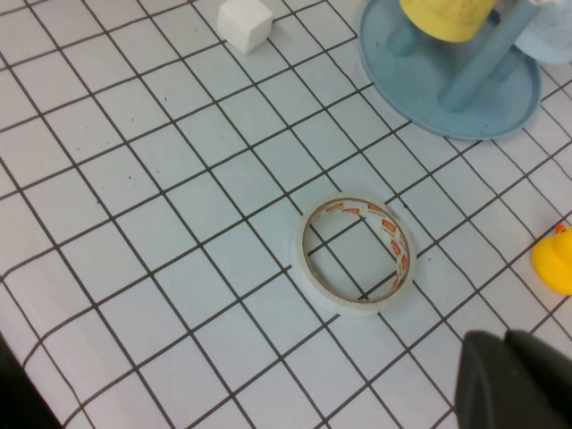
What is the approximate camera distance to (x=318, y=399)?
0.343 meters

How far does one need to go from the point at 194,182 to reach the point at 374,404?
19.2 centimetres

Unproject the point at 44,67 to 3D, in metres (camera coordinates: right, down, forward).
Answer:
(-0.169, -0.111, 0.393)

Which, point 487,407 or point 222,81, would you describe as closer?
point 487,407

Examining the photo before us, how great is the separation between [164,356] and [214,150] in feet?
0.497

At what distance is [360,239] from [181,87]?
17.8cm

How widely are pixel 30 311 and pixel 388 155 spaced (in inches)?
11.01

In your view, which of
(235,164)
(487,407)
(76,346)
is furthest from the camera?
(235,164)

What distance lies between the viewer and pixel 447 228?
1.368 feet

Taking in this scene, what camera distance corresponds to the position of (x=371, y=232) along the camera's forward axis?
39.9cm

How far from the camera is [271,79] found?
43.6 centimetres

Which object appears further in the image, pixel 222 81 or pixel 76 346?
pixel 222 81

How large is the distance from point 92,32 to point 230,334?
0.253 m

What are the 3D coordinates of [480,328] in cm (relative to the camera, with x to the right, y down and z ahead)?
(14.4, 7.7, 38.9)

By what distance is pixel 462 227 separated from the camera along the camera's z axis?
16.56 inches

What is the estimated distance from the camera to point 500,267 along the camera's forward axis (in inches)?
16.29

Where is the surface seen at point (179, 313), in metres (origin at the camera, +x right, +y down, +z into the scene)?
(-0.064, 0.059, 0.344)

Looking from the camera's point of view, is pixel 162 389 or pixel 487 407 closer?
pixel 487 407

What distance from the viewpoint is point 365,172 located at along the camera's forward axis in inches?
16.54

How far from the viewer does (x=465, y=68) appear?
0.434 m

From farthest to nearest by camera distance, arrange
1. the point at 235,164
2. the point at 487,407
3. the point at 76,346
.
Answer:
1. the point at 235,164
2. the point at 76,346
3. the point at 487,407

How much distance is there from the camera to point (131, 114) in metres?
0.394

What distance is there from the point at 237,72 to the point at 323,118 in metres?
0.077
